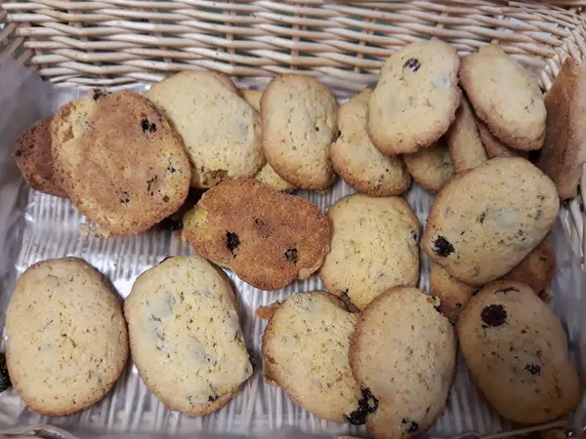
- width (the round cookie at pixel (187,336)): 0.048 m
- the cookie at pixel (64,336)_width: 0.052 m
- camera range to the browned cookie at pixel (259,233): 0.376 m
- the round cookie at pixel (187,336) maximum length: 0.070 m
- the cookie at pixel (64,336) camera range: 0.353 m
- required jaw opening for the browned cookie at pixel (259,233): 0.043 m
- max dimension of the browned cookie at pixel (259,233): 0.067 m
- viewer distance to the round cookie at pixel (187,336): 0.357 m
